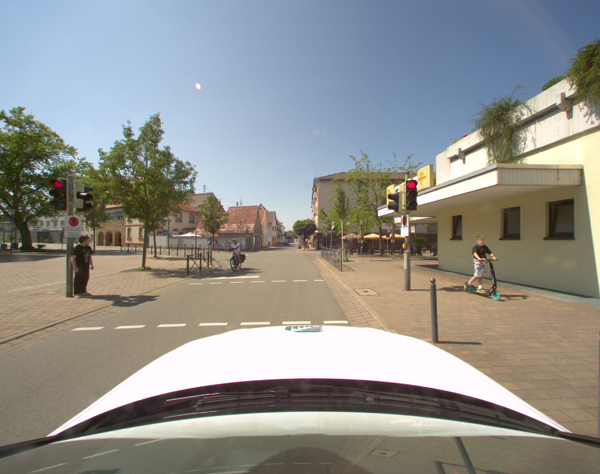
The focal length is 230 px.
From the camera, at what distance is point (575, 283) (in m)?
5.65

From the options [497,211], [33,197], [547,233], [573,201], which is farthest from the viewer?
[33,197]

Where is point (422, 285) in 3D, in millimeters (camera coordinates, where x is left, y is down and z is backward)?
(-3628, 1425, -6897)

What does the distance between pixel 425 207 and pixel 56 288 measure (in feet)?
45.1

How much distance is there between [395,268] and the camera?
10.9m

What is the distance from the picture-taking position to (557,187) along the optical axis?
6.07 metres

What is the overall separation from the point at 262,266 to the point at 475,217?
35.3 ft

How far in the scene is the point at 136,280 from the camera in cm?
898

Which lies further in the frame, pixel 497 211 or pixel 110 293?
pixel 497 211

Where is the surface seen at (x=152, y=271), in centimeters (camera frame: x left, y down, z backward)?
(748, 171, -1178)

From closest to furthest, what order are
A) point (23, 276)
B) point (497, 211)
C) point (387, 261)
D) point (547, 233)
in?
1. point (547, 233)
2. point (497, 211)
3. point (23, 276)
4. point (387, 261)

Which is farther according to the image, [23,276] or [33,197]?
[33,197]

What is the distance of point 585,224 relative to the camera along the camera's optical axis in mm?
5473

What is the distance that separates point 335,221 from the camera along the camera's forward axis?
24070mm

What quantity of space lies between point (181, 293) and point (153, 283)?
7.97 feet

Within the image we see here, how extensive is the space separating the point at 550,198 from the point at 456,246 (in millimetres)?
3742

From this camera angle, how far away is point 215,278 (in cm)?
957

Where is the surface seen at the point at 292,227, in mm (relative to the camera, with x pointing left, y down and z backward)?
(1330, -1631, -38999)

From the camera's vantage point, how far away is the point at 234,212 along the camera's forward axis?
41660 mm

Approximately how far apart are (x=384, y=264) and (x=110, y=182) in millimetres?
14400

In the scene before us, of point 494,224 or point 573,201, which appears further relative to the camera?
point 494,224

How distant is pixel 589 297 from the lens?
5234 mm

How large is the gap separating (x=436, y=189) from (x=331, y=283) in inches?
184
